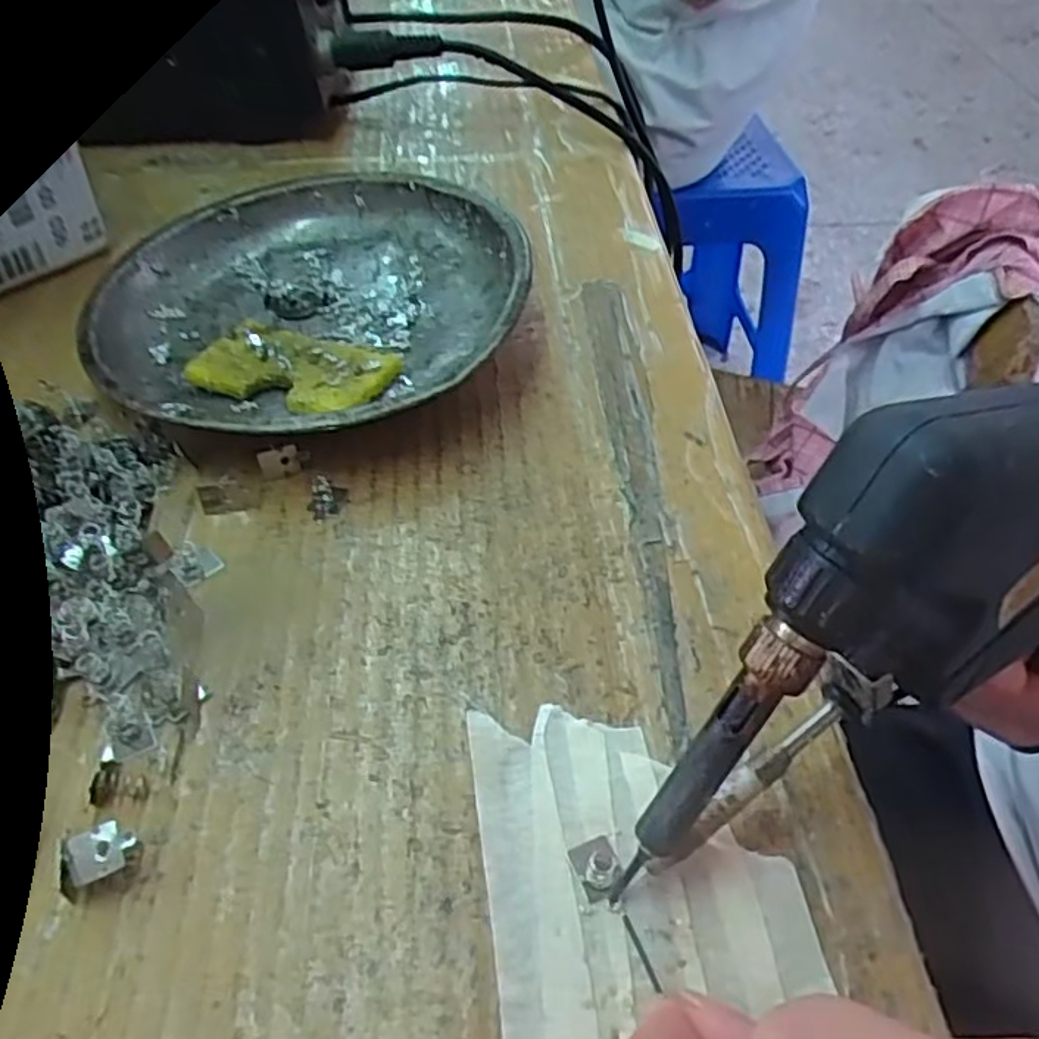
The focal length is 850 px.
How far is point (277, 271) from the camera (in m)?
0.272
